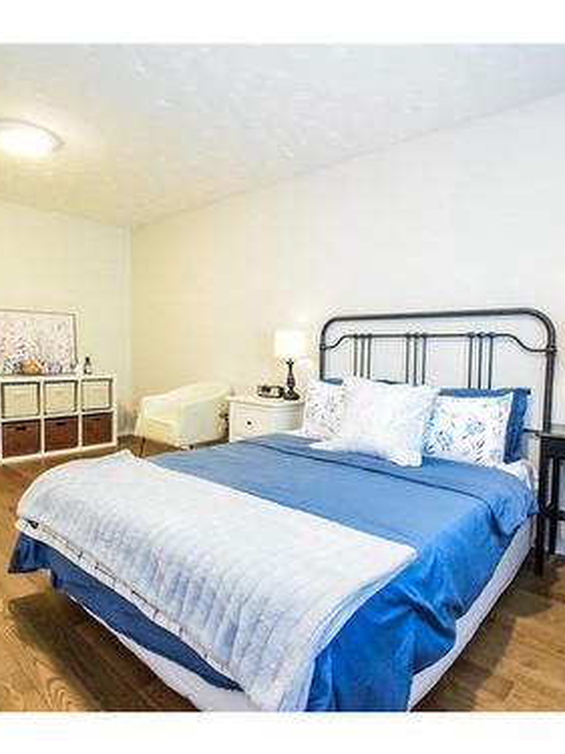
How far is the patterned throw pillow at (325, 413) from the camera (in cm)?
289.1
